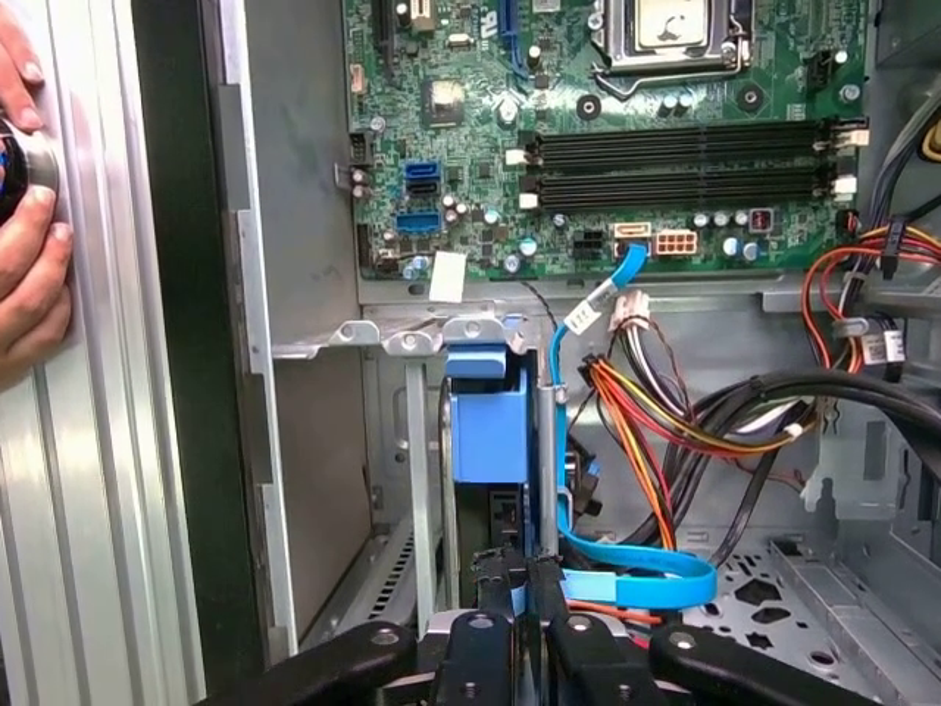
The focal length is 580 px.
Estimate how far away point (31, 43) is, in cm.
33.2
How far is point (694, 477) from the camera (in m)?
0.262
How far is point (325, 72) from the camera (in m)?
0.275
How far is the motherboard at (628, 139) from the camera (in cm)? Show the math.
Real size ≈ 24.1 cm
Opposite edges: (350, 139), (866, 139)
Size in pixels = 866 − 350 = 516 px
Distance from the camera = focal length × real size / size in pixels = 580 × 24.1 / 516 = 27.1 cm
